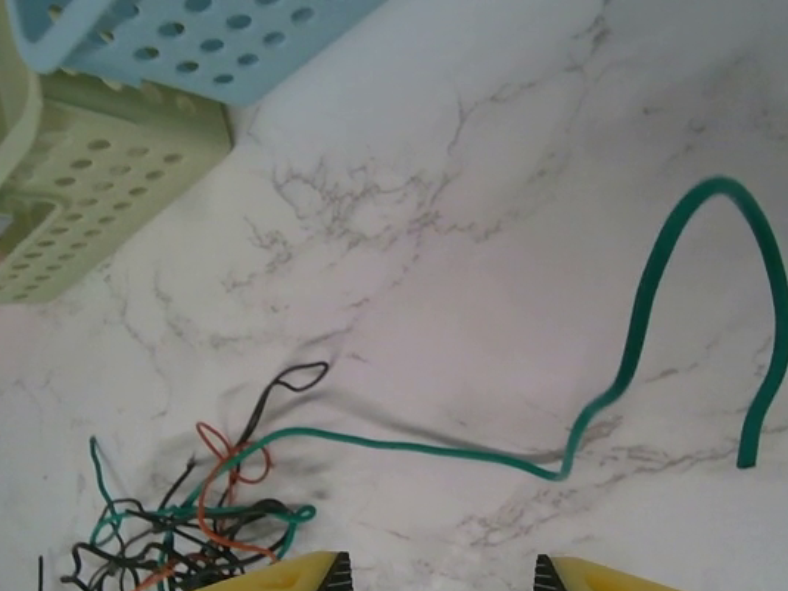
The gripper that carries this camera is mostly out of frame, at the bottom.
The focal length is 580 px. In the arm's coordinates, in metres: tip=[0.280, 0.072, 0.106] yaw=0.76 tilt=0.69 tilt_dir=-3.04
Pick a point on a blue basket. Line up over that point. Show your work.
Blue basket: at (223, 50)
Going straight down, the gripper lands at: (621, 462)
Gap right in the picture ≈ -0.129 m
Gap up in the picture ≈ 0.137 m
Picture right, in the arm's axes = (cos(yaw), sin(yaw)) = (cos(0.76), sin(0.76)) = (0.725, 0.689)
Picture up, in the arm's axes = (-sin(yaw), cos(yaw)) = (-0.689, 0.725)
Move = gap right × picture right + gap up × picture up = -0.129 × (0.725, 0.689) + 0.137 × (-0.689, 0.725) = (-0.188, 0.010) m
Target = tip + move = (0.280, 0.072) + (-0.188, 0.010) = (0.092, 0.082) m
Distance to move = √((-0.188)² + 0.010²) = 0.188 m
Lined up before the move (within 0.02 m)? 0.188 ≥ 0.02, so no
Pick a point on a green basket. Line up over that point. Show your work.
Green basket: at (78, 158)
Going straight down, the gripper lands at: (621, 462)
Gap right in the picture ≈ -0.184 m
Gap up in the picture ≈ 0.104 m
Picture right, in the arm's axes = (cos(yaw), sin(yaw)) = (cos(0.76), sin(0.76)) = (0.725, 0.689)
Picture up, in the arm's axes = (-sin(yaw), cos(yaw)) = (-0.689, 0.725)
Move = gap right × picture right + gap up × picture up = -0.184 × (0.725, 0.689) + 0.104 × (-0.689, 0.725) = (-0.205, -0.051) m
Target = tip + move = (0.280, 0.072) + (-0.205, -0.051) = (0.075, 0.021) m
Distance to move = √((-0.205)² + (-0.051)²) = 0.211 m
Lined up before the move (within 0.02 m)? 0.211 ≥ 0.02, so no
